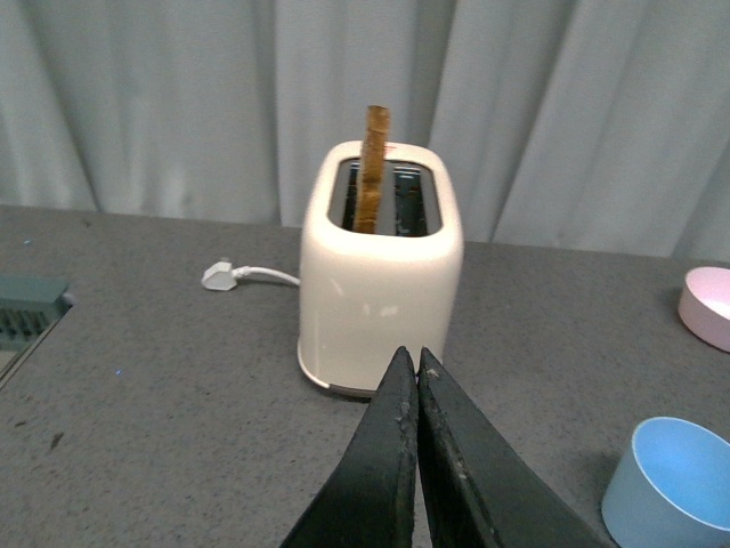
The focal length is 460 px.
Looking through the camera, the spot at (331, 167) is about 43.1 cm away.
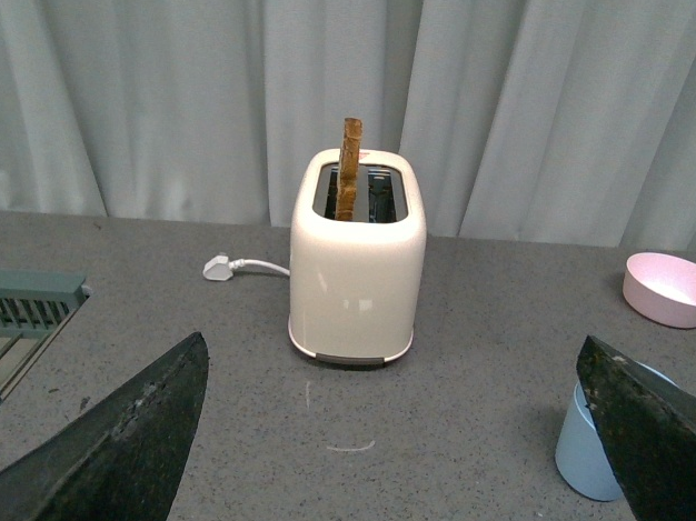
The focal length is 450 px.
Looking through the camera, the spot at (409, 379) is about 46.3 cm away.
